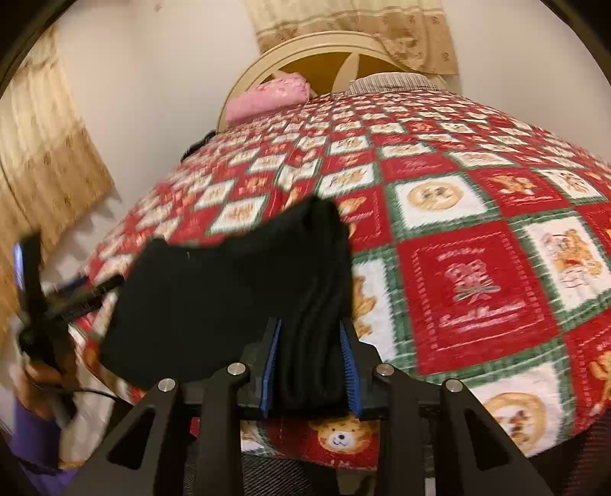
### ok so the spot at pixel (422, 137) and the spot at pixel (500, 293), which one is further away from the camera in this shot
The spot at pixel (422, 137)

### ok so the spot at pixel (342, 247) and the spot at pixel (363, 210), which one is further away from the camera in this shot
The spot at pixel (363, 210)

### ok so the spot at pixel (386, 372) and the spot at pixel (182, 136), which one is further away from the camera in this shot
The spot at pixel (182, 136)

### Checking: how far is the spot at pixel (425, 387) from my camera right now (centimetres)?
6.8 cm

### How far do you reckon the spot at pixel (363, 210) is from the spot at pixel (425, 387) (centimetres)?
17.5 cm

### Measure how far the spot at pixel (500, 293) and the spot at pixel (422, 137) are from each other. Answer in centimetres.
38.7 cm

